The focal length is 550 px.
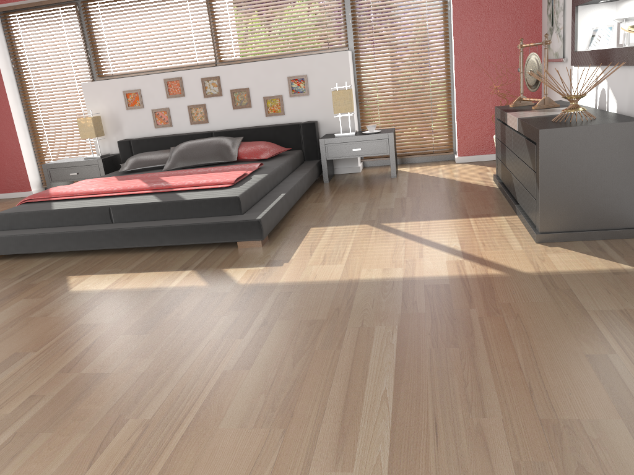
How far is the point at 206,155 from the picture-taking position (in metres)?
5.04

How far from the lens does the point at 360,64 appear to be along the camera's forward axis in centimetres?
564

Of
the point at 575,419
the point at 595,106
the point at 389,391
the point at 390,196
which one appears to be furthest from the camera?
the point at 390,196

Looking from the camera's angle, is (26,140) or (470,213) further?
(26,140)

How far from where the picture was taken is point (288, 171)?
4865 millimetres

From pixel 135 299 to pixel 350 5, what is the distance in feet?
13.0

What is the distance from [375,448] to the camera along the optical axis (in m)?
1.50

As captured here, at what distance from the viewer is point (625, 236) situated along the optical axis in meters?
2.88

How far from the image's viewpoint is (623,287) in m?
2.31

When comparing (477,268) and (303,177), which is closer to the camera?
(477,268)

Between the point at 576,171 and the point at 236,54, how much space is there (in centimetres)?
403

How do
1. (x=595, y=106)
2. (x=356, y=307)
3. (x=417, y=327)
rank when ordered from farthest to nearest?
(x=595, y=106)
(x=356, y=307)
(x=417, y=327)

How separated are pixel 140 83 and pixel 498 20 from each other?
3639 mm

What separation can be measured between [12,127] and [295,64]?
3418mm

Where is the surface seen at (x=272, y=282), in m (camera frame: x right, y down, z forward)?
(-0.23, 0.23, 2.82)

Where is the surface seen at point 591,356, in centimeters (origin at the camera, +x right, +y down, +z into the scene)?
(91, 40, 183)

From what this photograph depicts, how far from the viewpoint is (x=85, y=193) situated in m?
4.10

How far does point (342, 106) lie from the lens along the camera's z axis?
17.1 ft

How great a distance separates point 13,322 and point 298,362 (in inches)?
62.0

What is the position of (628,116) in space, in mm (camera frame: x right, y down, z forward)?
(1659, -645, 2927)

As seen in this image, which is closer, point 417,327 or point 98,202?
point 417,327

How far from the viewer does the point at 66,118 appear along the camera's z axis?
6.35 m

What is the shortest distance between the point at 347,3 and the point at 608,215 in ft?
12.0
